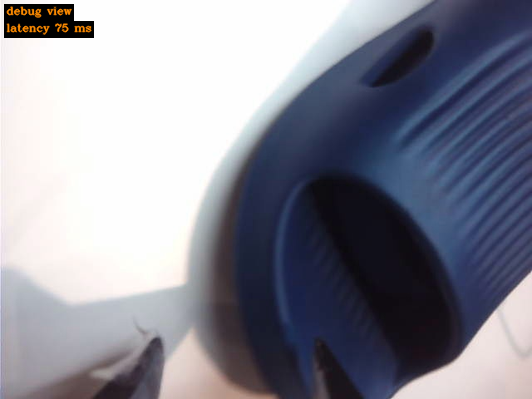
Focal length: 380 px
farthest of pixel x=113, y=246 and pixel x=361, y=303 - Pixel x=361, y=303
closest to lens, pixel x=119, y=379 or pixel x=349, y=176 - Pixel x=119, y=379
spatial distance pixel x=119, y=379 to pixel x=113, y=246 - 0.044 metres
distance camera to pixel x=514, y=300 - 0.306 metres
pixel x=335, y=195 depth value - 0.120 metres
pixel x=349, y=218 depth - 0.123 metres
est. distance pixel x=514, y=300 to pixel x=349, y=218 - 0.260 metres
